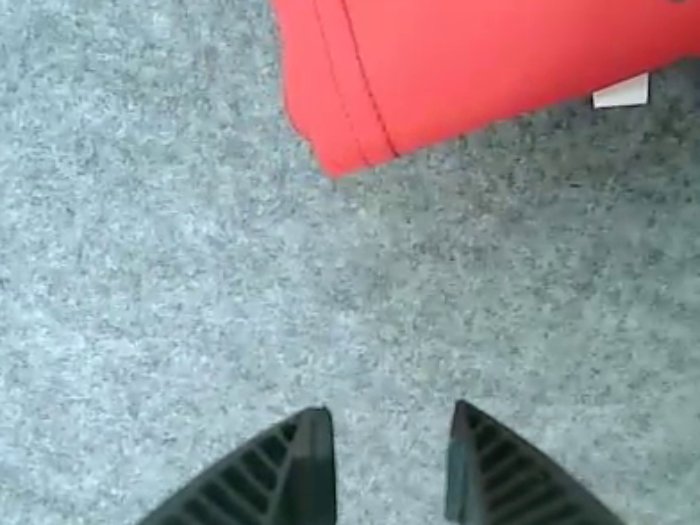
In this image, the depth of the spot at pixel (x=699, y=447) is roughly 23.3 cm.
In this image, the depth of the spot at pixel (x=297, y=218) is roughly 23.0 cm.
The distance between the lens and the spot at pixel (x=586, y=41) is 16.6 cm.
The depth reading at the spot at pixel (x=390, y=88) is 16.8 cm.
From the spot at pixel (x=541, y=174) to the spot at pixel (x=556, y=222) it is 1.4 cm.
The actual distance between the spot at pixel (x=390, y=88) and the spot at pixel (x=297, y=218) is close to 7.1 cm.
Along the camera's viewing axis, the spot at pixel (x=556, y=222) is 22.5 cm out.
